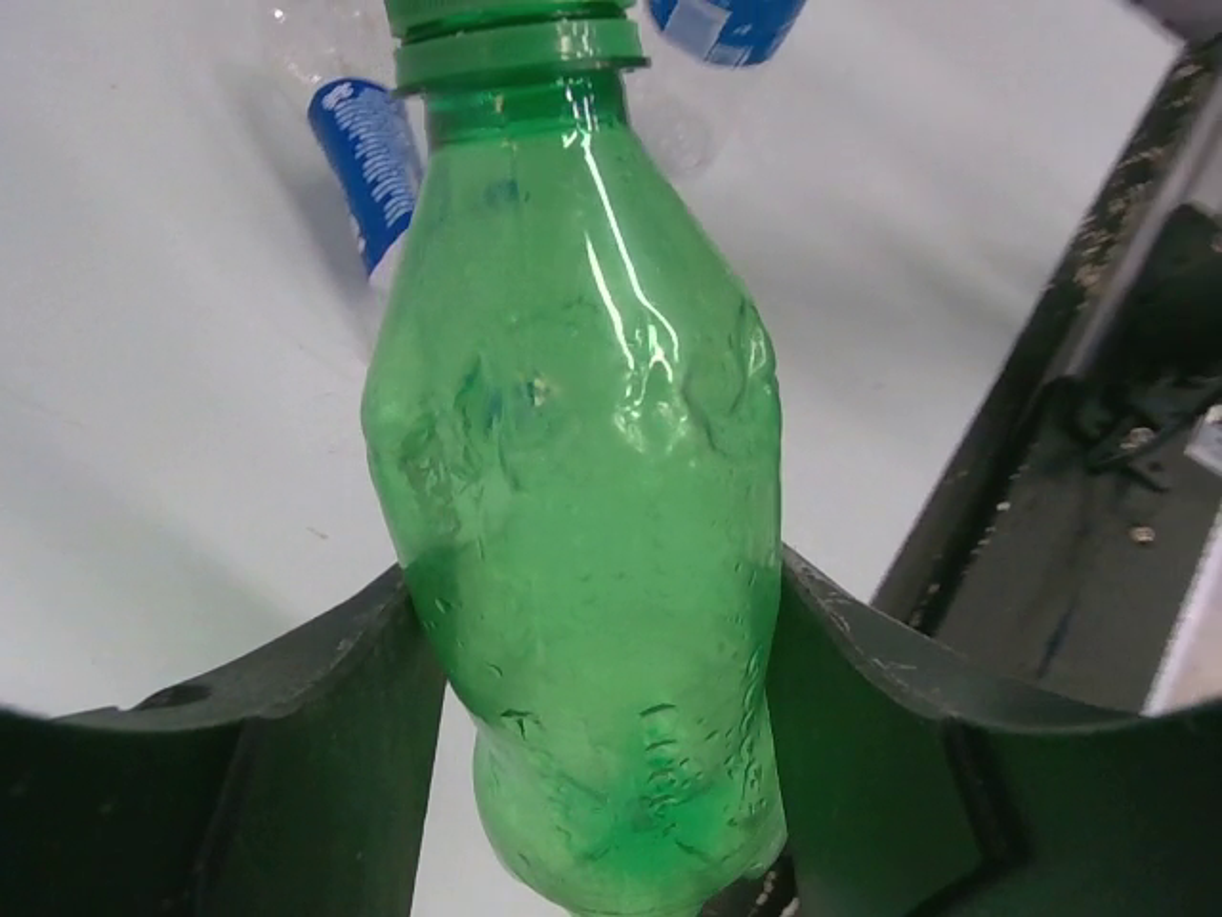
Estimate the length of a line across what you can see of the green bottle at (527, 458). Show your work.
Actual span ≈ 5.9 cm
Opposite edges: (369, 460), (778, 456)
Apparent span = √((778 − 369)² + (460 − 456)²) = 409 px
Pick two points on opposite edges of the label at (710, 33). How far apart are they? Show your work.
Actual span ≈ 5.4 cm
Opposite edges: (663, 33), (787, 33)
Apparent span = 787 − 663 = 124 px
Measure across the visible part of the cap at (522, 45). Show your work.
Actual span ≈ 2.9 cm
Opposite edges: (401, 45), (640, 45)
Apparent span = 640 − 401 = 239 px
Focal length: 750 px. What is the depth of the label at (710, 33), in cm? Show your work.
Depth = focal length × actual span ÷ apparent span = 750 × 5.4 ÷ 124 = 32.7 cm
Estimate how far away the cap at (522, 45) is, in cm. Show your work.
Depth = focal length × actual span ÷ apparent span = 750 × 2.9 ÷ 239 = 9.1 cm
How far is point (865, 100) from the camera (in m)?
0.467
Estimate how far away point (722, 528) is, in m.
0.104
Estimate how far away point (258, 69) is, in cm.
39.4
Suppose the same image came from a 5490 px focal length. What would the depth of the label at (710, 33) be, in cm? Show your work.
Depth = focal length × actual span ÷ apparent span = 5490 × 5.4 ÷ 124 = 239.1 cm
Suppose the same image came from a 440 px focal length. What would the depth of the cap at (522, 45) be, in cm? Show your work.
Depth = focal length × actual span ÷ apparent span = 440 × 2.9 ÷ 239 = 5.3 cm
